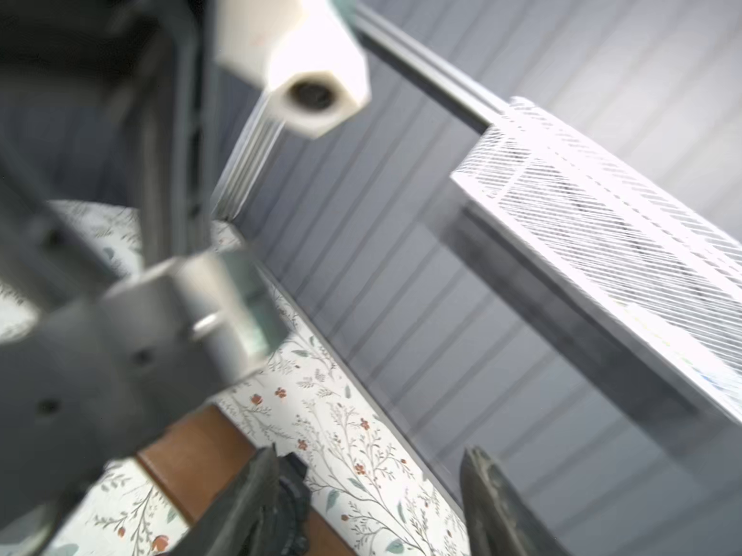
Q: Distance between end-effector fingertips and the dark brown wooden T-shaped stand @ (203,451)? I need it in cm.
A: 13.9cm in a straight line.
